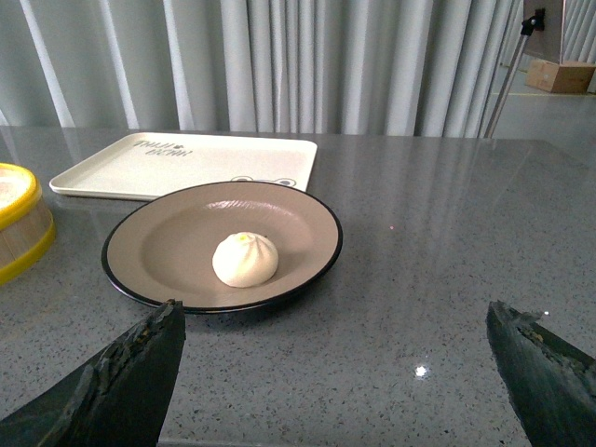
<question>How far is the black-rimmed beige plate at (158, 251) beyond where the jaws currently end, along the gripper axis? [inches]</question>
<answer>9.0 inches.</answer>
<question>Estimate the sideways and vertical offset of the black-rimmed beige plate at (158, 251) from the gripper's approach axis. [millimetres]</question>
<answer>147 millimetres to the left and 134 millimetres down.</answer>
